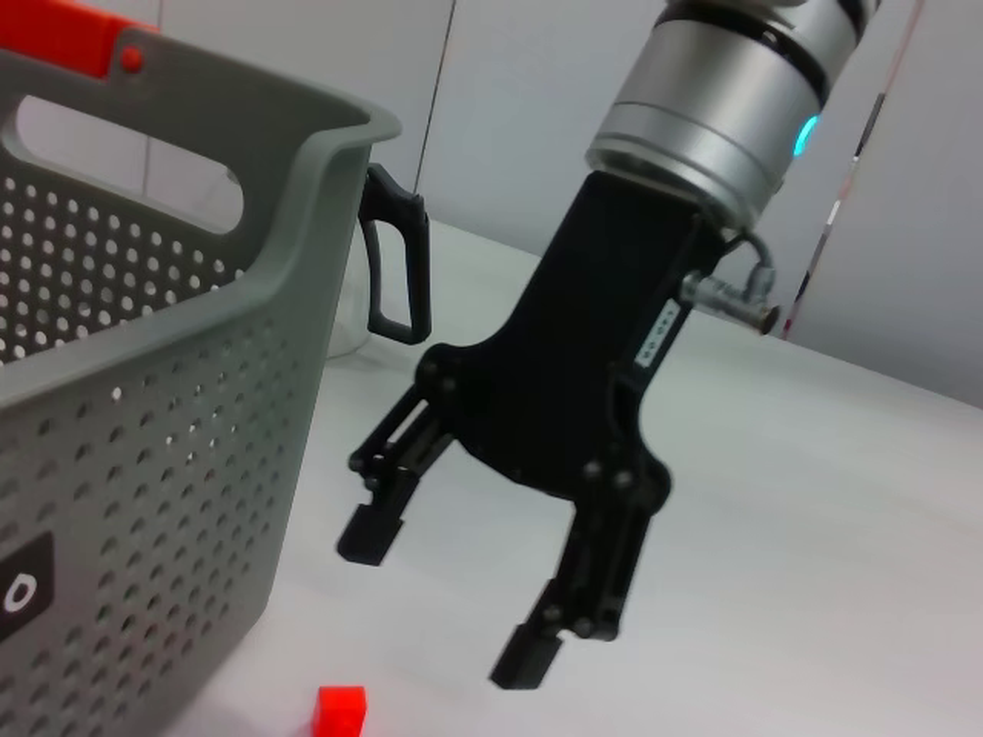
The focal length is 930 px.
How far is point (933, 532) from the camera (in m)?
0.572
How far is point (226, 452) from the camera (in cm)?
26.5
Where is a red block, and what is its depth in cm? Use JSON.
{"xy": [340, 710], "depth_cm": 30.9}
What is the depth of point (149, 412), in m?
0.222
